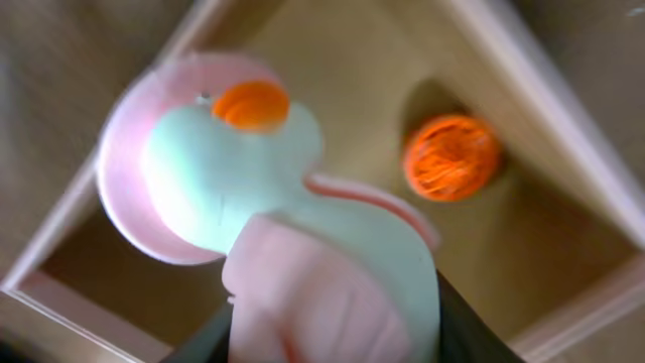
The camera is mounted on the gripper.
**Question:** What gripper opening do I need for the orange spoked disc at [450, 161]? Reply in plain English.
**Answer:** My estimate is 5.3 cm.

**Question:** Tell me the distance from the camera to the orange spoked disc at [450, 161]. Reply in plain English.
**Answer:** That's 18.6 cm.

